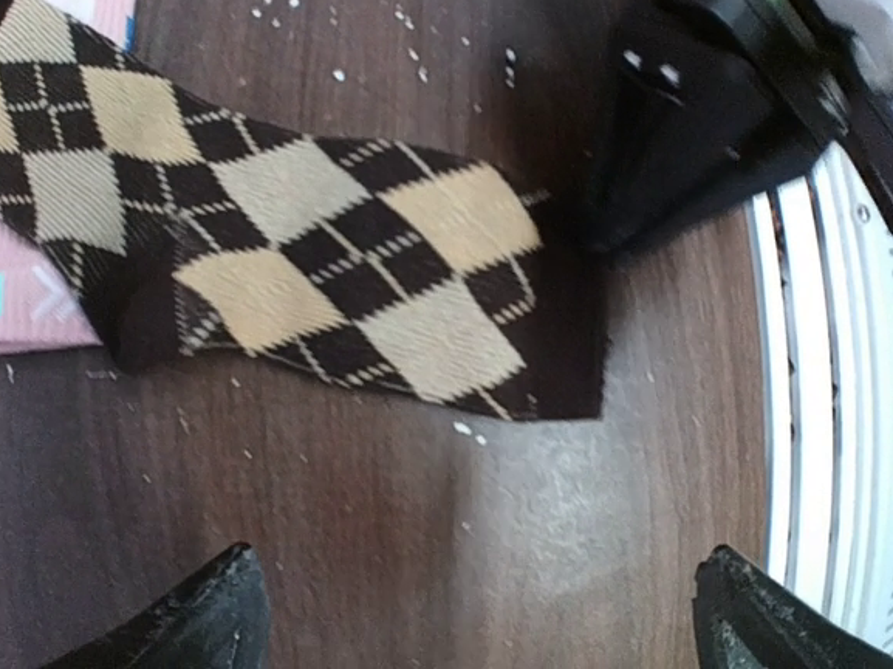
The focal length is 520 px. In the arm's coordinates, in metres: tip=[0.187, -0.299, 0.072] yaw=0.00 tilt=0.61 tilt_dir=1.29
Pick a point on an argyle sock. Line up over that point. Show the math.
Argyle sock: at (358, 262)
Where the gripper would land: (443, 511)
Offset right in the image: about -0.028 m
Offset up in the image: about 0.078 m
Image right, in the arm's axes = (cos(yaw), sin(yaw)) = (cos(0.00), sin(0.00)) = (1.000, 0.000)
Image up, in the arm's axes = (-sin(yaw), cos(yaw)) = (0.000, 1.000)
Move = offset right * image right + offset up * image up = -0.028 * (1.000, 0.000) + 0.078 * (0.000, 1.000) = (-0.028, 0.078) m
New position = tip + move = (0.187, -0.299) + (-0.028, 0.078) = (0.159, -0.221) m
Length of the move = sqrt((-0.028)^2 + 0.078^2) = 0.083 m
Lined up before the move (within 0.02 m)? 0.083 >= 0.02, so no
